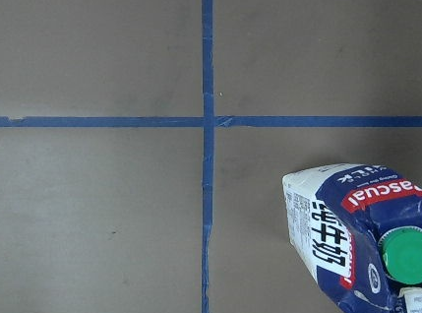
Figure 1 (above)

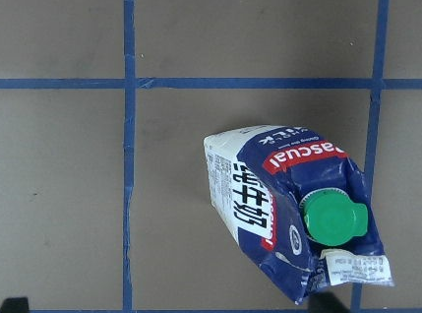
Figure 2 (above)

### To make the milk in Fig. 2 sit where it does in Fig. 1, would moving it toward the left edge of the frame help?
no

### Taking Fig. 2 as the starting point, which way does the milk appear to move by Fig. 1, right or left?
right

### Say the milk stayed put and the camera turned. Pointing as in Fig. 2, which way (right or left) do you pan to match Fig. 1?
left

